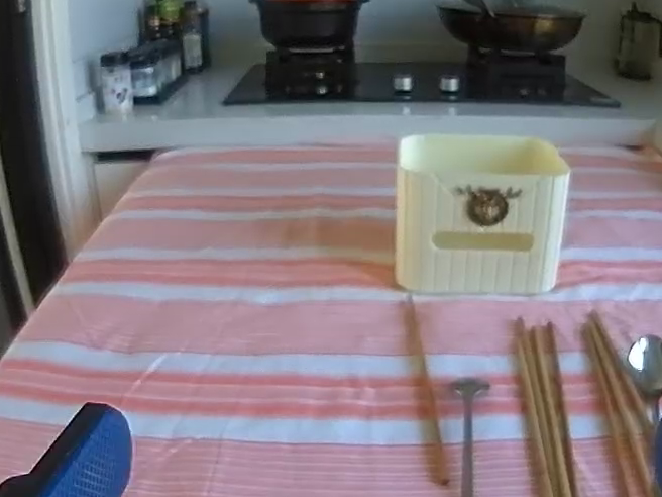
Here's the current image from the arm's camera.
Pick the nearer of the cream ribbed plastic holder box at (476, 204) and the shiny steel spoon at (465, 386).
shiny steel spoon
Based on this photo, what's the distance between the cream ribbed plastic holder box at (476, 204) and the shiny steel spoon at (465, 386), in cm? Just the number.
17.1
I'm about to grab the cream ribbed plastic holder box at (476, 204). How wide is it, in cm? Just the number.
15.7
